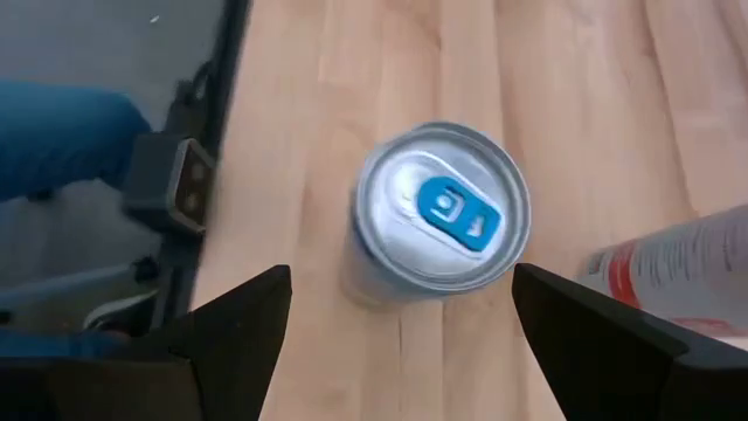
[request] How wide is the can located at column 440, row 204 from the gripper's point of view in millimeters? Roughly is fine. Use a full sentence.
[reply] The can located at column 440, row 204 has a width of 49 mm.
[request] Checking: how far is the can located at column 440, row 204 from my camera right now in millimeters? Roughly is fine. Use a full sentence.
[reply] The estimated depth of the can located at column 440, row 204 from the camera is 101 mm.
